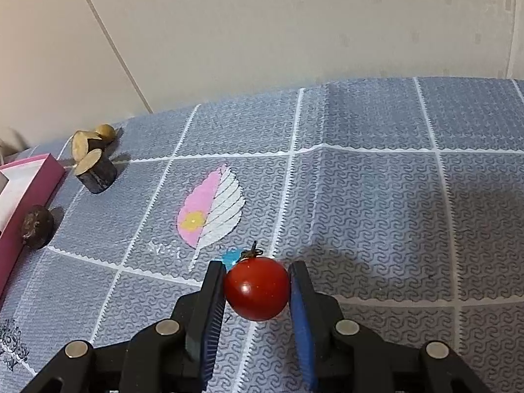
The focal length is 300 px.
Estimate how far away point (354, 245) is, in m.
0.158
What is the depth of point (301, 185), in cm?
19.5
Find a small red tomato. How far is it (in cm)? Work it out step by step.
Position in the image: (258, 281)
Endpoints: (235, 311), (279, 262)
Apparent span = sqrt((279 - 235)**2 + (311 - 262)**2) = 66 px
Actual span ~ 2.5 cm
Depth = focal length * actual span / apparent span = 300 * 2.5 / 66 = 11.4 cm
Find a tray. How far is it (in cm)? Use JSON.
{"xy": [17, 185], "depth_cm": 33.7}
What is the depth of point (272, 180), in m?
0.207
